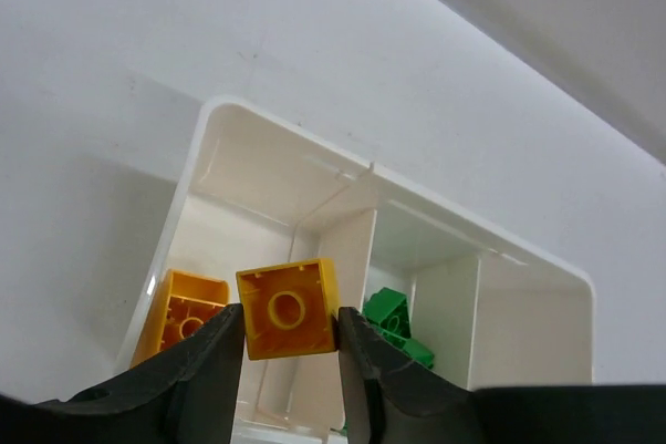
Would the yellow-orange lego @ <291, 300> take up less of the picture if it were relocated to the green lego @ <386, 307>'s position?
yes

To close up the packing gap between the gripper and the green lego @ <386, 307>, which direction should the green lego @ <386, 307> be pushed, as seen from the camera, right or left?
left

